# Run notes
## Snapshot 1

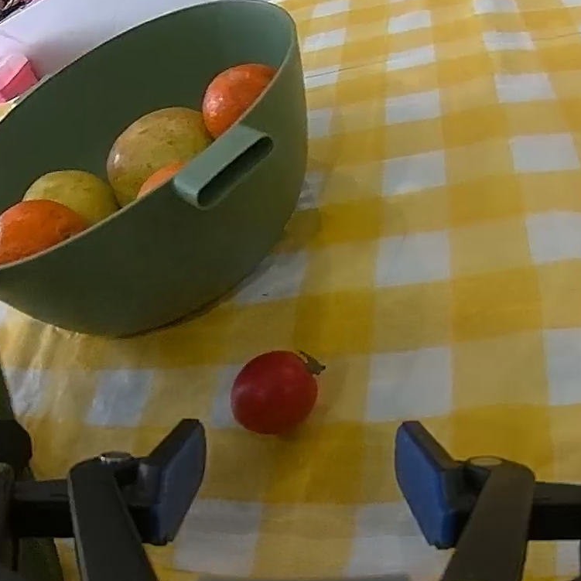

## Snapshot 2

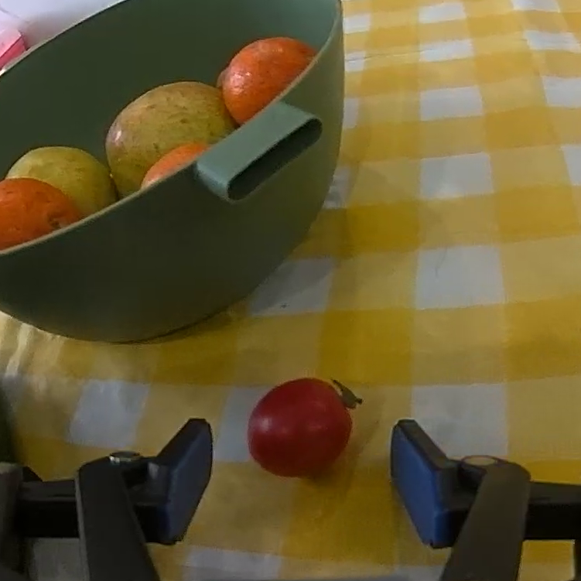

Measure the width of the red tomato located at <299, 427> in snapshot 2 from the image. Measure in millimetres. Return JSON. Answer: {"estimate_mm": 29}
